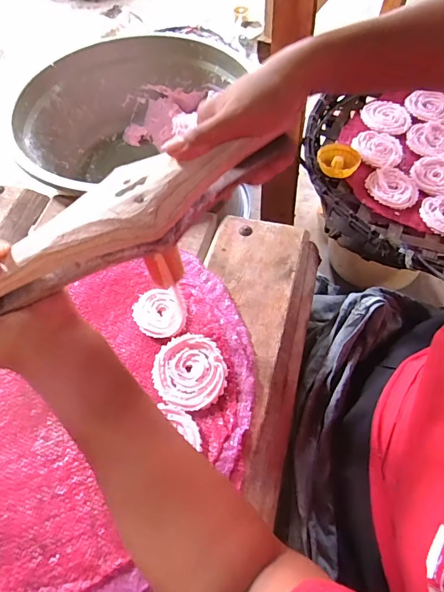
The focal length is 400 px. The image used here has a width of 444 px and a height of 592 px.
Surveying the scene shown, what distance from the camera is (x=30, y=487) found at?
1.291 feet

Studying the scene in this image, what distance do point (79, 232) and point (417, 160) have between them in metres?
0.537

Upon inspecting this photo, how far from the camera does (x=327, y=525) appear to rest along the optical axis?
0.439 m

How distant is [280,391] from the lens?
0.443 metres

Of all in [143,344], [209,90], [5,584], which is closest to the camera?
[5,584]

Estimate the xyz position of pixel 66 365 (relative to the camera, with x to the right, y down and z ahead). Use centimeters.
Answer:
(-11.0, 4.8, 29.1)

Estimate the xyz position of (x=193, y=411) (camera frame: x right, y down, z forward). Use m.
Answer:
(-0.028, 0.115, 0.414)

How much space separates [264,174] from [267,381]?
21.7 cm

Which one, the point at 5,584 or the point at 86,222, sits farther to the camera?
the point at 5,584

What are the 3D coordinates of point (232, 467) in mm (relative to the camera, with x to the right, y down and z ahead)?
(10, 159, 387)

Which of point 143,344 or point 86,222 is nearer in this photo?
point 86,222

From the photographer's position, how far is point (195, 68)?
765 millimetres

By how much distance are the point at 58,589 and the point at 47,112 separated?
2.309 feet

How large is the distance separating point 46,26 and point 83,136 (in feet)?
3.426

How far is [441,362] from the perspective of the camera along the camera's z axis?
35.5 cm

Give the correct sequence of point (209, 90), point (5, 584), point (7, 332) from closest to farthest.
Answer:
point (7, 332) < point (5, 584) < point (209, 90)

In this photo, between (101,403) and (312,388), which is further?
(312,388)

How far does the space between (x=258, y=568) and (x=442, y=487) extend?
0.456 ft

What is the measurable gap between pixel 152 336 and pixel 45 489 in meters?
0.173

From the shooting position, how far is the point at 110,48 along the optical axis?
0.741 m

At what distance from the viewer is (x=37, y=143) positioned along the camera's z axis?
2.277ft

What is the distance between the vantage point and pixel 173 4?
154.1cm

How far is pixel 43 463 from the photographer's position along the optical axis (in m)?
0.405
